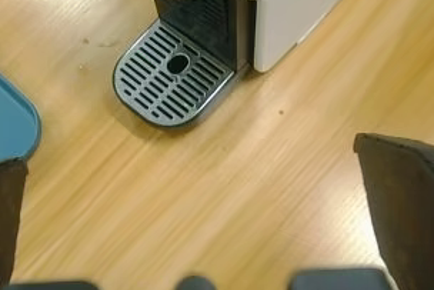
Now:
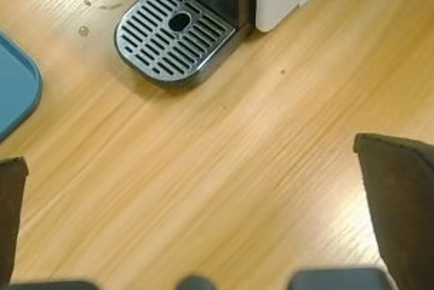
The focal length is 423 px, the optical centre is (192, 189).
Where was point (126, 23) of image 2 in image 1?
[124, 65]
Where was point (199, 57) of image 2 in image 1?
[198, 101]
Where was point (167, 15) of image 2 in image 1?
[165, 56]
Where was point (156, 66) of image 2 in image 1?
[155, 109]
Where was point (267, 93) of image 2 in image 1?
[266, 134]
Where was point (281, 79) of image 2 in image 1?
[280, 119]
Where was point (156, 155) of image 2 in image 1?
[157, 197]
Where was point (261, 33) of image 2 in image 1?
[260, 73]
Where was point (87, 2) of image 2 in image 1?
[85, 39]
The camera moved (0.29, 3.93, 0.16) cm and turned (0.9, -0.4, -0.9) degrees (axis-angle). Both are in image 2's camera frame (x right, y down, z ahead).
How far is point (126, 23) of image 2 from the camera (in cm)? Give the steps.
Same point in image 1: (124, 65)
Lens distortion: small
Without the rotation = (124, 65) rotated by (-0.9, 0.4, 0.9) degrees = (129, 71)
Parallax in y = 71 - 23 = 48 px
Pixels from centre = 71 - 189 = -118 px
Depth = (focal length * move down - pixels from centre * move ahead) / parallax = (423 * 3.93 - (-118) * 0.16) / 48 = (1662.39 - (-18.88)) / 48 = 1681.27 / 48 = 35.0 cm
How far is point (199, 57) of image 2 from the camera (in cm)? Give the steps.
Same point in image 1: (198, 101)
Lens distortion: small
Without the rotation = (198, 101) rotated by (-0.9, 0.4, 0.9) degrees = (202, 108)
Parallax in y = 108 - 57 = 51 px
Pixels from centre = 108 - 189 = -81 px
Depth = (focal length * move down - pixels from centre * move ahead) / parallax = (423 * 3.93 - (-81) * 0.16) / 51 = (1662.39 - (-12.96)) / 51 = 1675.35 / 51 = 32.9 cm
